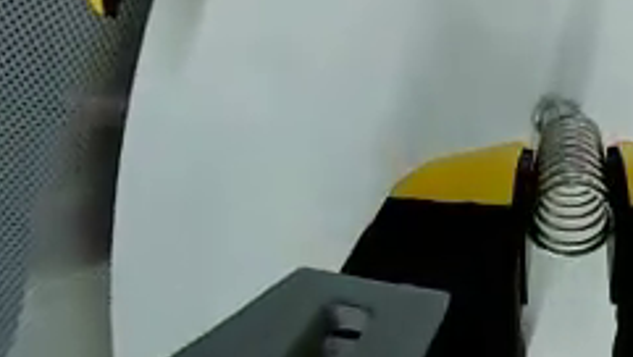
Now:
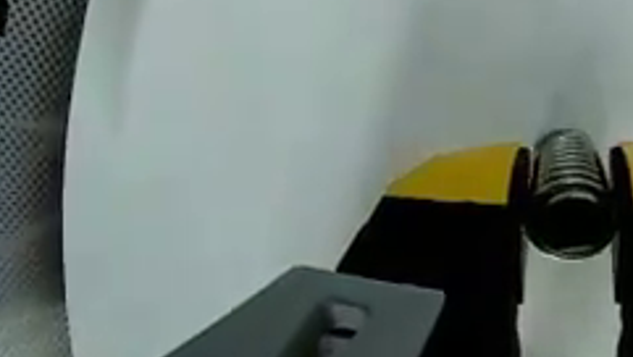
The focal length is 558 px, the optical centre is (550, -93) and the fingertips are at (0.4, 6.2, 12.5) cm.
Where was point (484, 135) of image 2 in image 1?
[487, 132]
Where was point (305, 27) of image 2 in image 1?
[346, 27]
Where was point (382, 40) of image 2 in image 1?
[408, 41]
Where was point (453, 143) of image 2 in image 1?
[455, 143]
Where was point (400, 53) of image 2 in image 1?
[422, 52]
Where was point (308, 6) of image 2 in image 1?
[349, 9]
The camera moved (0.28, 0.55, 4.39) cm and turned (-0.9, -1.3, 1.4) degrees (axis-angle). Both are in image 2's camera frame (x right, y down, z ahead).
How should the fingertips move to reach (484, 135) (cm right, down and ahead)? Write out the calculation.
Same point in image 1: (487, 132)
Lens distortion: too large to triangulate
Depth by eye ≈ 13.3 cm
Right of the camera ≈ -1.7 cm
Down from the camera ≈ 5.8 cm
From the fingertips = (right, down, depth) − fingertips = (-1.7, 5.8, 13.3) − (0.4, 6.2, 12.5) = (-2.1, -0.4, 0.8) cm
Between the fingers? maybe
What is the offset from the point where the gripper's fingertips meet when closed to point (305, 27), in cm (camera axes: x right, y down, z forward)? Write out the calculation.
Same point in image 1: (346, 27)
Lens distortion: too large to triangulate
Depth by eye ≈ 14.0 cm
Right of the camera ≈ -6.7 cm
Down from the camera ≈ 3.3 cm
From the fingertips = (right, down, depth) − fingertips = (-6.7, 3.3, 14.0) − (0.4, 6.2, 12.5) = (-7.1, -2.9, 1.5) cm
Between the fingers? no
